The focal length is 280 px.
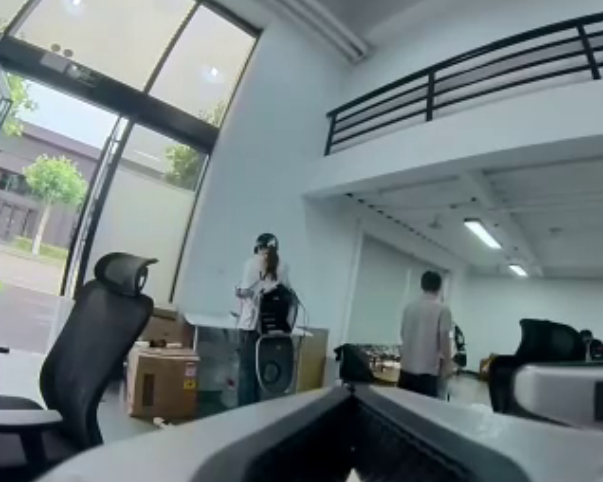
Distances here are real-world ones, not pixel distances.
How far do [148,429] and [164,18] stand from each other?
386.5 centimetres

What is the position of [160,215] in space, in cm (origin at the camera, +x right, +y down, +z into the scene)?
(-141.6, -25.4, 277.0)

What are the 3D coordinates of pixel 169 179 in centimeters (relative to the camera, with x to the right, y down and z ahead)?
(-135.8, -62.6, 283.3)

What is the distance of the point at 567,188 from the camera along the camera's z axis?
2023 millimetres

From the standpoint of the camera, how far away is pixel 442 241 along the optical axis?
4644mm

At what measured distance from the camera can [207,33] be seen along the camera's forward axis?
295.5cm

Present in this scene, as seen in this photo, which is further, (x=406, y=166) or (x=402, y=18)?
(x=402, y=18)

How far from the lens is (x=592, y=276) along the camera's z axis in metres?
3.36

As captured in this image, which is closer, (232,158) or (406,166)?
(406,166)

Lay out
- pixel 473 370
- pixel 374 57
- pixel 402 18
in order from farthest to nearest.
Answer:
pixel 473 370 → pixel 374 57 → pixel 402 18

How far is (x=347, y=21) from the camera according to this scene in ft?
11.00

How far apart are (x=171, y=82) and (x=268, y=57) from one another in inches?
46.76

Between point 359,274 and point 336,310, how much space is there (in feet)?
2.19

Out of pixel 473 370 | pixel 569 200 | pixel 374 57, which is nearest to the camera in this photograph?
pixel 569 200

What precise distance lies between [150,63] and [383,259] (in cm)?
396.8

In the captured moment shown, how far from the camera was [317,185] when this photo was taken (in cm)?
318.2

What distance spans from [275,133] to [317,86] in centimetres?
99.4

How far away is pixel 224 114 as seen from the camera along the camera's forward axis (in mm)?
3086

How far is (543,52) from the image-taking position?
5.243ft

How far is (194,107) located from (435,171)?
8.381ft

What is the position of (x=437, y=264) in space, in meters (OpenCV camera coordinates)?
(2.506, 0.447, 4.916)

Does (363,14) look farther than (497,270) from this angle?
No

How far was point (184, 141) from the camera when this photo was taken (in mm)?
2870
